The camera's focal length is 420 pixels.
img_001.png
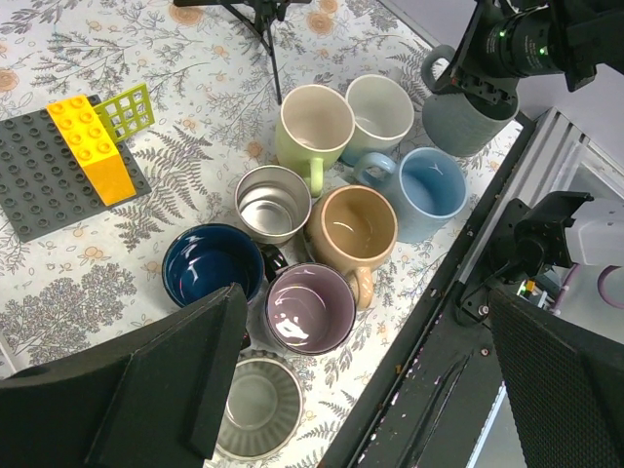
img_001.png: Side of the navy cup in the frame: left.
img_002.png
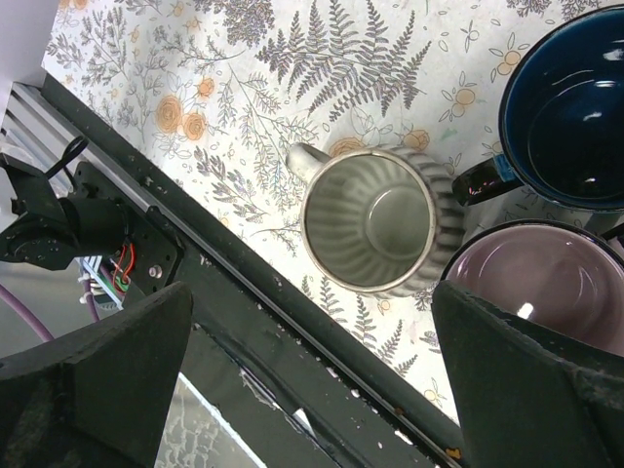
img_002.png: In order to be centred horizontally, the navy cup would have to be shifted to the left.
